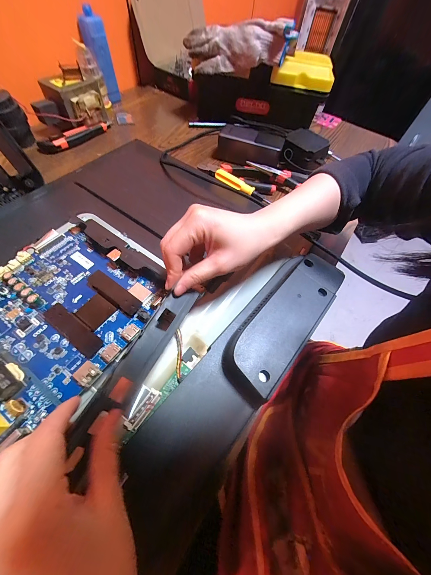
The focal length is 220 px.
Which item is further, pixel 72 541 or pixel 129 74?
pixel 129 74

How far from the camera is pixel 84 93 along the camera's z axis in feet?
1.453

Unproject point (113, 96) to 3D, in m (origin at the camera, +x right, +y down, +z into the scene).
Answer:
(-0.247, -0.461, 0.542)

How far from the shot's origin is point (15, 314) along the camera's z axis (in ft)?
0.748

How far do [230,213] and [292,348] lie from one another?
0.147 m

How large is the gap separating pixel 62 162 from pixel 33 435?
499mm

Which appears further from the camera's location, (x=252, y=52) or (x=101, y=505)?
(x=252, y=52)

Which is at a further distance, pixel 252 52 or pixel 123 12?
pixel 123 12

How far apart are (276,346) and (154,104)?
0.671 meters

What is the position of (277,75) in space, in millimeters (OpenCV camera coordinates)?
(120, -412, 437)

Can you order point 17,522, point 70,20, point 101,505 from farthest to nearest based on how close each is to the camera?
point 70,20 → point 101,505 → point 17,522

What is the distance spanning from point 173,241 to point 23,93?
48.58 inches

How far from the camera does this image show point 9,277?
0.235 metres

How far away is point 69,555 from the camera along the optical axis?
0.098 meters

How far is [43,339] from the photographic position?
21.9 cm

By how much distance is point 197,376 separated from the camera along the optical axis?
22.7 cm

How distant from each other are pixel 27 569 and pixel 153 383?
0.134 meters

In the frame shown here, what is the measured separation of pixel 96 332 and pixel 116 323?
20 mm

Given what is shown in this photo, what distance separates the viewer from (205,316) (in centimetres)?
26.3

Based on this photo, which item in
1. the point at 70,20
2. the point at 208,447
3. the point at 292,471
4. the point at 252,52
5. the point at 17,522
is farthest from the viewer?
the point at 70,20

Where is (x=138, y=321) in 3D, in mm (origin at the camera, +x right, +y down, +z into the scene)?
(-81, 36, 236)

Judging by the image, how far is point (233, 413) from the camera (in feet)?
0.693

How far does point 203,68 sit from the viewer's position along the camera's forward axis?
435 mm
